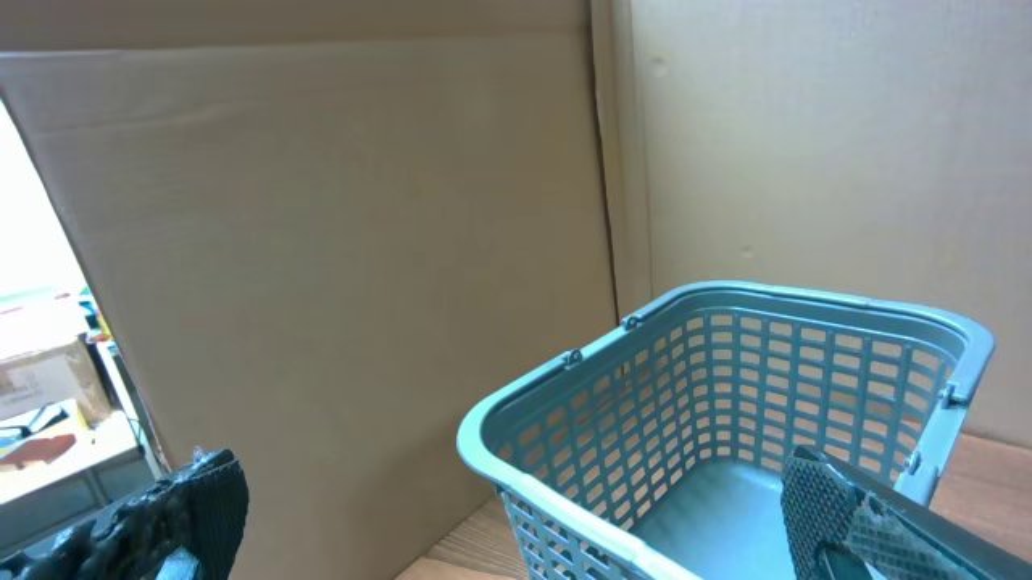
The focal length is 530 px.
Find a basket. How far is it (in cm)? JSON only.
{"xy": [632, 442], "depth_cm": 62.3}
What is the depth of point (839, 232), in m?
0.755
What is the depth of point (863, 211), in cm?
72.6
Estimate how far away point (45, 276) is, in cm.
183.6
